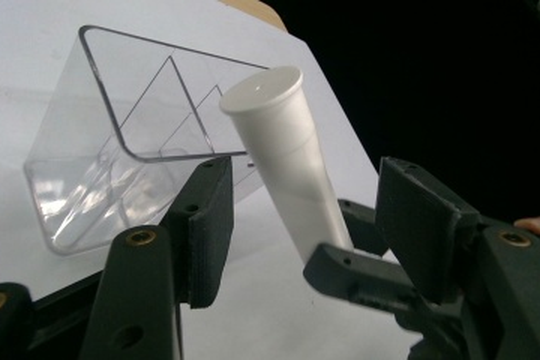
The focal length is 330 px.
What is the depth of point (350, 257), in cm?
12.5
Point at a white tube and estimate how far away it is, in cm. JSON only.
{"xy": [264, 104], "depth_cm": 9.1}
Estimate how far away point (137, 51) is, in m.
0.15
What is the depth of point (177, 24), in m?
0.34
